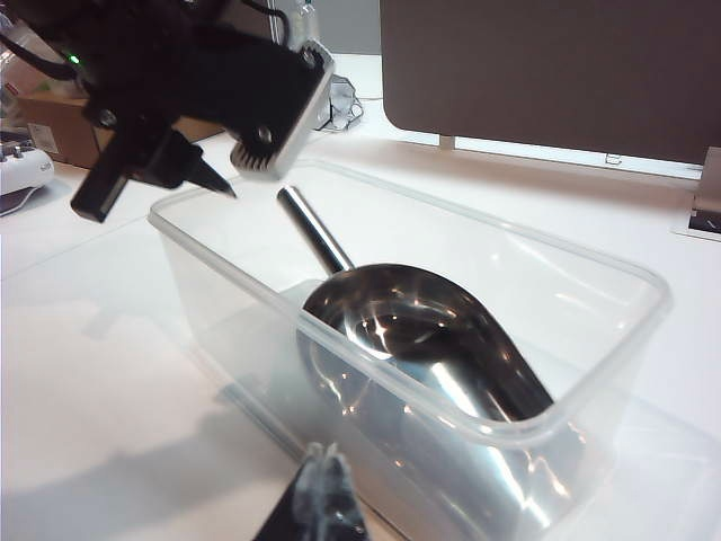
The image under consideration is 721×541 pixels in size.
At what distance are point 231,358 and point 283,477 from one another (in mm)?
95

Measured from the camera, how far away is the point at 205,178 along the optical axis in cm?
31.2

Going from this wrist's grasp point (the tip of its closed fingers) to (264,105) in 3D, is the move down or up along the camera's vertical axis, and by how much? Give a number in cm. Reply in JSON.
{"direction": "up", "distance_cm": 12.2}

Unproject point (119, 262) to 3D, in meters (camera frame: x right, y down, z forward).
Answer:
(-0.234, -0.008, 0.486)

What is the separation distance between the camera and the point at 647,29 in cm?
51.5

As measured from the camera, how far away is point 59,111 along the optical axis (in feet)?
2.265

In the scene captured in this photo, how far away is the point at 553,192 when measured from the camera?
57.5 cm

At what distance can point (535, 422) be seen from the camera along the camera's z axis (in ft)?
0.549

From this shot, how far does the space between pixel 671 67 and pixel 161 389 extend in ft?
1.826

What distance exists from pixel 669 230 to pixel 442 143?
32.6 centimetres

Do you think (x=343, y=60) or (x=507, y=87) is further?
(x=343, y=60)

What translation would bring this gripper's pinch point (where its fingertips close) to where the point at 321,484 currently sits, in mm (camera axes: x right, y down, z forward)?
(1, -5, -17)

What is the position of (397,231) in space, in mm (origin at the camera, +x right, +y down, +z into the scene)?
(21, -28, 371)

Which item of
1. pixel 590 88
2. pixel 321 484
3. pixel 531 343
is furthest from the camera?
pixel 590 88

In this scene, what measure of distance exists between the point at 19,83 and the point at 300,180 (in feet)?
1.914

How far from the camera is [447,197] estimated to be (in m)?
0.577

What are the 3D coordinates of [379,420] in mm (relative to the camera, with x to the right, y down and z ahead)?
(5, 66, 226)

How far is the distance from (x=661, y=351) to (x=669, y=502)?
12.1cm

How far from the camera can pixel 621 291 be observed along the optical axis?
9.84 inches

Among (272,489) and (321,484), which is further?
(272,489)

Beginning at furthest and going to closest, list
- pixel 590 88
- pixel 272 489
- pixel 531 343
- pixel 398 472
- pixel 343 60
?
pixel 343 60 → pixel 590 88 → pixel 531 343 → pixel 272 489 → pixel 398 472

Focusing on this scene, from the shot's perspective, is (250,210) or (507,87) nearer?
(250,210)

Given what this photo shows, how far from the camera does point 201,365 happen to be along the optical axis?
357 mm

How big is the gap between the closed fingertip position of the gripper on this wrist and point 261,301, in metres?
0.152

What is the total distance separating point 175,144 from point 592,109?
49.2cm

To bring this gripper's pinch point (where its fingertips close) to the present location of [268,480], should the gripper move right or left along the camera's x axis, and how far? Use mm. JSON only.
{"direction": "left", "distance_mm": 44}

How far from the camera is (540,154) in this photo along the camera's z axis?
26.62 inches
